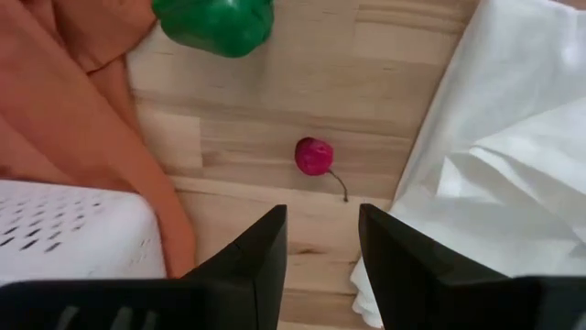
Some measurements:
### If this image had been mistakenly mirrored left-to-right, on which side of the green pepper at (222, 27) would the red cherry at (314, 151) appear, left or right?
left

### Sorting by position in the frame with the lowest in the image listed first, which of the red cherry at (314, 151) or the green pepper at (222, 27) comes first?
the red cherry

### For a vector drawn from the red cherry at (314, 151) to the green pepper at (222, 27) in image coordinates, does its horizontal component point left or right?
left

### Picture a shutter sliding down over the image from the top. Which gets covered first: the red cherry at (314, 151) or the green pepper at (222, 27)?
the green pepper

